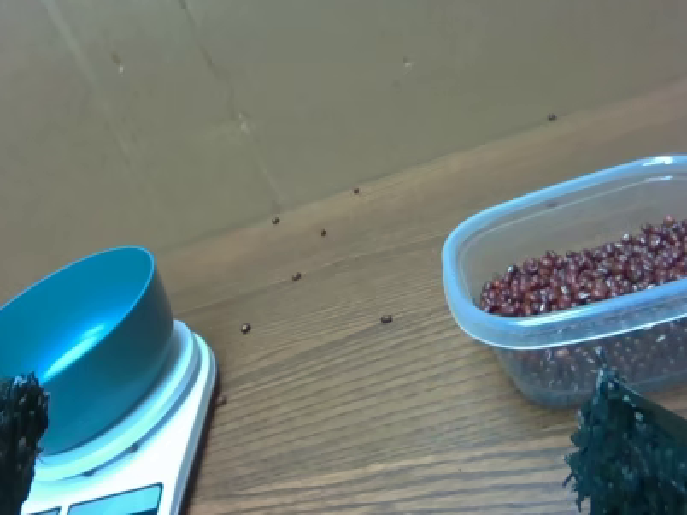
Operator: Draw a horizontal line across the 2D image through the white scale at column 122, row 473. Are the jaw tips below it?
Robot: no
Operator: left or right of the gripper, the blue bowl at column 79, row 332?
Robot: left
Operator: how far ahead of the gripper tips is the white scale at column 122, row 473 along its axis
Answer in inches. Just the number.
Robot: 6.7
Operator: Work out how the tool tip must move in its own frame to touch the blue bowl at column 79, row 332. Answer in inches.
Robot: 7.9 to the left, 8.5 down, 11.8 forward
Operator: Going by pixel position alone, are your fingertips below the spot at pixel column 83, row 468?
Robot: no
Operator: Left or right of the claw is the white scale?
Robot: left
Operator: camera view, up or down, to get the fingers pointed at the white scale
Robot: down
